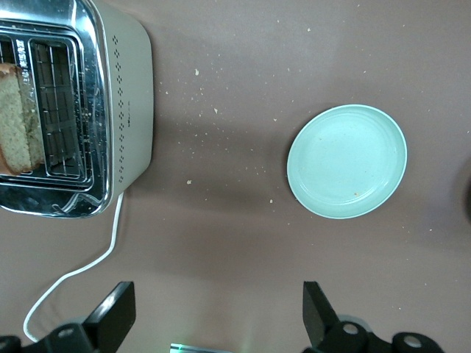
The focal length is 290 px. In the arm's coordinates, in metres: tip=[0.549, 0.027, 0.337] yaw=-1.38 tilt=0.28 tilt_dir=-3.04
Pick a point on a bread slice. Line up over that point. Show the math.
Bread slice: pixel (14, 118)
Going straight down, the gripper lands at: (236, 143)
Error right in the image ≈ -0.208 m
Error up in the image ≈ 0.079 m
Image right, in the arm's axes = (cos(yaw), sin(yaw)) = (cos(-1.38), sin(-1.38)) = (0.190, -0.982)
Image up, in the arm's axes = (-sin(yaw), cos(yaw)) = (0.982, 0.190)
Move = error right × image right + error up × image up = -0.208 × (0.190, -0.982) + 0.079 × (0.982, 0.190) = (0.038, 0.219) m
Target = tip + move = (0.549, 0.027) + (0.038, 0.219) = (0.587, 0.246) m
Length of the move = √(0.038² + 0.219²) = 0.222 m
Lined up to begin with (within 0.02 m)? 0.222 ≥ 0.02, so no
